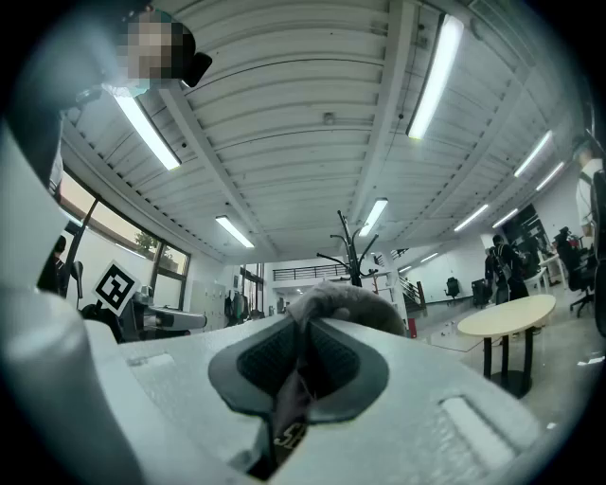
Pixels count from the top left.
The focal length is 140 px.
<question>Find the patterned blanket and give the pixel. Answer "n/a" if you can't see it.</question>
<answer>n/a</answer>
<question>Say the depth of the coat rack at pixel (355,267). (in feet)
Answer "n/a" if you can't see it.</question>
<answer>Around 2.5 feet</answer>
